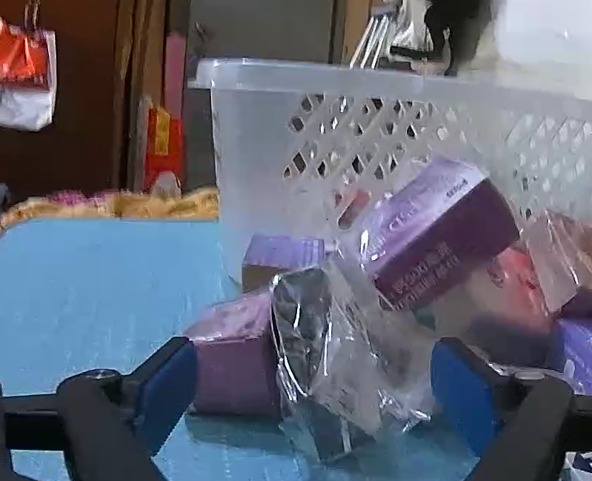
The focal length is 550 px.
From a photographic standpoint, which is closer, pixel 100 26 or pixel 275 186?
pixel 275 186

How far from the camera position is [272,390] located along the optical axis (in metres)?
0.20

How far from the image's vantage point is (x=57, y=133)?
232.5 cm

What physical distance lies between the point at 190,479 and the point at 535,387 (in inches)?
4.76

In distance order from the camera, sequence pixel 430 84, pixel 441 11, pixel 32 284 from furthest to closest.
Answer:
pixel 441 11 > pixel 32 284 > pixel 430 84

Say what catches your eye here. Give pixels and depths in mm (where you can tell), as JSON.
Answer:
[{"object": "clear-wrapped dark packet", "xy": [335, 349]}, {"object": "white plastic basket", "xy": [409, 134], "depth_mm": 292}, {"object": "blue table", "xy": [68, 289], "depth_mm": 307}]

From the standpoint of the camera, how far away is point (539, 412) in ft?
0.28

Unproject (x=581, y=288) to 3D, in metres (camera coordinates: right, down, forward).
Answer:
(0.115, 0.020, 0.202)

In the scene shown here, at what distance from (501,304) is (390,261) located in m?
0.05

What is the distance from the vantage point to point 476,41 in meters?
1.46

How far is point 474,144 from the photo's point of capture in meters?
0.30

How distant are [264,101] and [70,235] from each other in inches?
8.37

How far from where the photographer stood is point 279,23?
2735mm

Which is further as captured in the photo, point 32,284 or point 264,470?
point 32,284

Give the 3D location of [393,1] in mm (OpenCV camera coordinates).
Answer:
(357, -888, 1897)

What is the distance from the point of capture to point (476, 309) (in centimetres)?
20.9

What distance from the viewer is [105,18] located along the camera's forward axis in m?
2.23

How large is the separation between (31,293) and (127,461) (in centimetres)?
25.5
